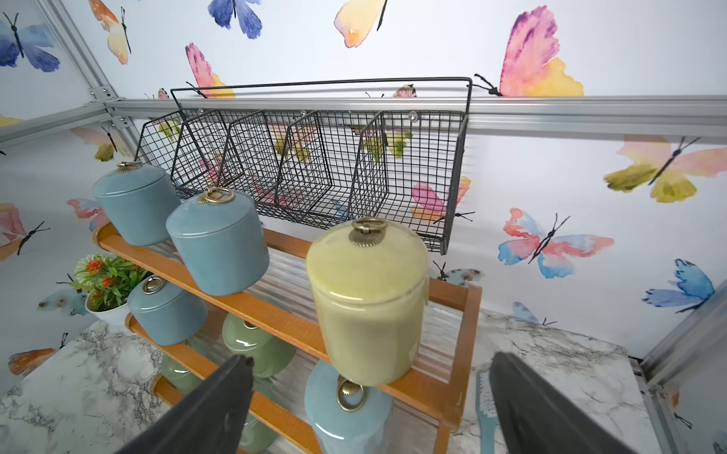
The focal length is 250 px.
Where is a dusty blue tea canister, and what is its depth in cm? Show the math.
Position in the image: (170, 313)
Edge pixels: (146, 278), (189, 336)
Size in pixels = sqrt((189 - 146)**2 + (336 - 278)**2) = 72 px
Physical size ~ 9.7 cm
Depth = focal length * physical size / size in pixels = 250 * 9.7 / 72 = 33.7 cm
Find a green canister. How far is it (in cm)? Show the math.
Position in the image: (248, 341)
Edge pixels: (221, 332), (285, 366)
Size in pixels = sqrt((285 - 221)**2 + (366 - 332)**2) = 72 px
Physical size ~ 8.8 cm
Depth = focal length * physical size / size in pixels = 250 * 8.8 / 72 = 30.6 cm
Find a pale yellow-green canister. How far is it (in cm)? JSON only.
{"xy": [367, 262], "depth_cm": 14.7}
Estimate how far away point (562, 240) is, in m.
0.407
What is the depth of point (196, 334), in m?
0.381
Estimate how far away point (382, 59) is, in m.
0.359
